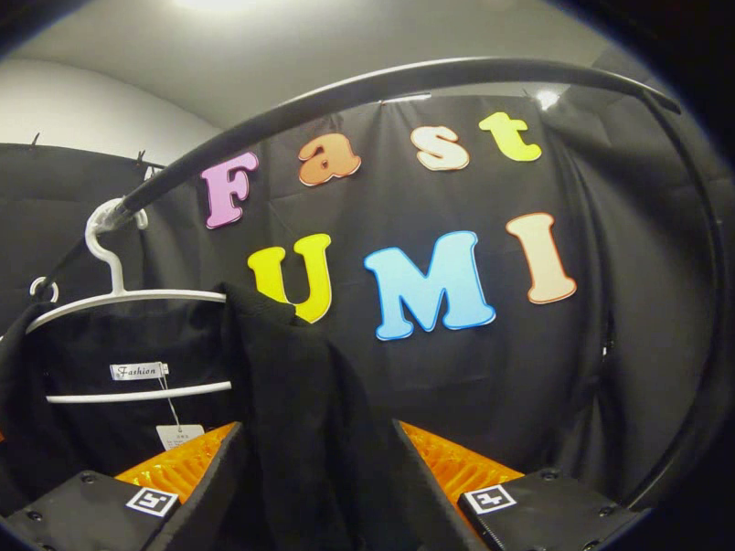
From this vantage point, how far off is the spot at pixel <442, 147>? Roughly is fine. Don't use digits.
Ninety-three centimetres

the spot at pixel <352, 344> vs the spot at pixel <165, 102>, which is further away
The spot at pixel <165, 102>

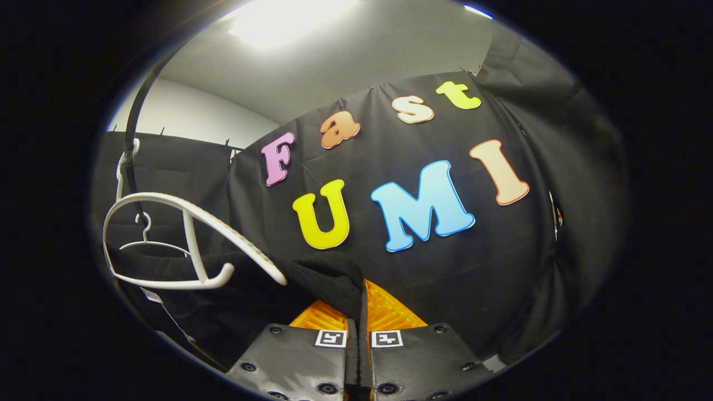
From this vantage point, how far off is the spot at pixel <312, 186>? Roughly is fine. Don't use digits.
Eighty-three centimetres

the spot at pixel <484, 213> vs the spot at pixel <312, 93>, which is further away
The spot at pixel <312, 93>

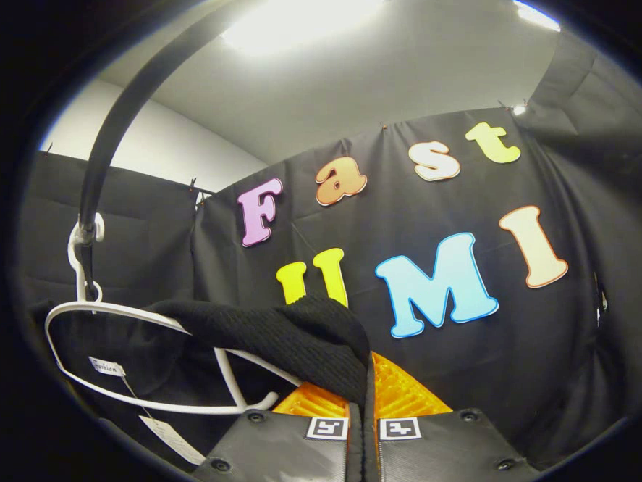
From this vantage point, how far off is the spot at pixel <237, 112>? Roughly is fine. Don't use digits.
Two hundred seven centimetres

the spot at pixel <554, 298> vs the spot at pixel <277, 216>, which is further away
The spot at pixel <277, 216>

